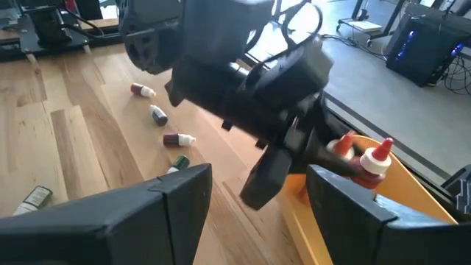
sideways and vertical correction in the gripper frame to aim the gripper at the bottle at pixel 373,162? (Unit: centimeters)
13.2 centimeters right, then 6.3 centimeters down.
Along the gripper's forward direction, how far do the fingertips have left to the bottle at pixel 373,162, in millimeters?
~131 millimeters.
